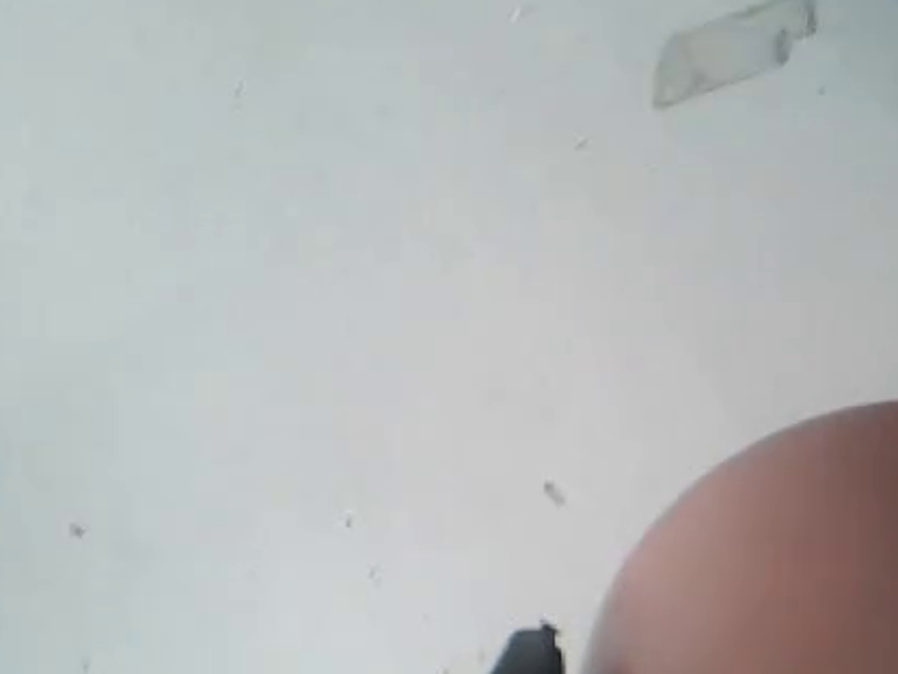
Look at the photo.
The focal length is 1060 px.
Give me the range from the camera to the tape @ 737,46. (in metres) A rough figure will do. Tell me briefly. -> The camera is separated from the tape @ 737,46 by 0.30 metres.
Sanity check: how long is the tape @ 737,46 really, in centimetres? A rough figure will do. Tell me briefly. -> Measured end to end, the tape @ 737,46 is approximately 5 centimetres.
